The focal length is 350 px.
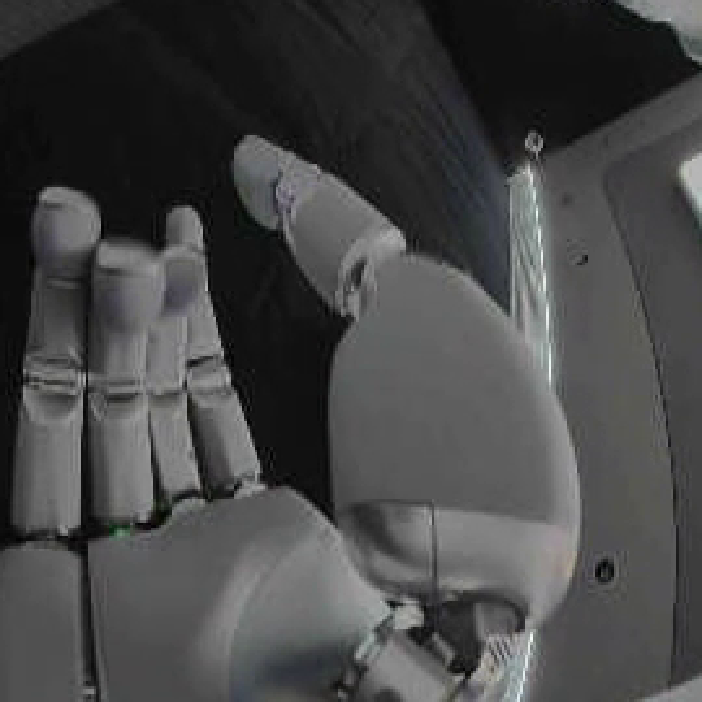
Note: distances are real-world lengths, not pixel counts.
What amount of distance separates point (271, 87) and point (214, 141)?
29.5 cm

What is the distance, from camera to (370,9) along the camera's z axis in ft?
4.764

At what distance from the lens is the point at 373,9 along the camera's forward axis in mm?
1472

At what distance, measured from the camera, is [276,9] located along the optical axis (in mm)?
933

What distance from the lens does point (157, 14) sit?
0.592 meters

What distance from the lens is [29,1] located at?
114mm

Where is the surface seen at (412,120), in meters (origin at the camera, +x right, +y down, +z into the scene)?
(0.336, -0.884, 1.571)

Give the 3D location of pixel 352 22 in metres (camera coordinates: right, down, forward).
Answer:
(0.067, -1.166, 1.293)

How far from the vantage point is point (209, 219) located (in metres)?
0.663

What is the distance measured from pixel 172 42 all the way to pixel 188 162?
0.282 meters

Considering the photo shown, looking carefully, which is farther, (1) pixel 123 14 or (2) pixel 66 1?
(1) pixel 123 14

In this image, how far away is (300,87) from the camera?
973 mm

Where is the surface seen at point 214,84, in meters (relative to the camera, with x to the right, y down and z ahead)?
(-0.323, -0.537, 0.718)

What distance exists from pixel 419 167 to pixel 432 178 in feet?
0.409

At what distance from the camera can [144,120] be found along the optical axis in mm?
566

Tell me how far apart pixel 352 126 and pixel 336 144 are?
147 millimetres

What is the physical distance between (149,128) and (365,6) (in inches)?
55.70

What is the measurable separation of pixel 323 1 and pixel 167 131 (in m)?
0.993

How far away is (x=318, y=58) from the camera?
1067mm
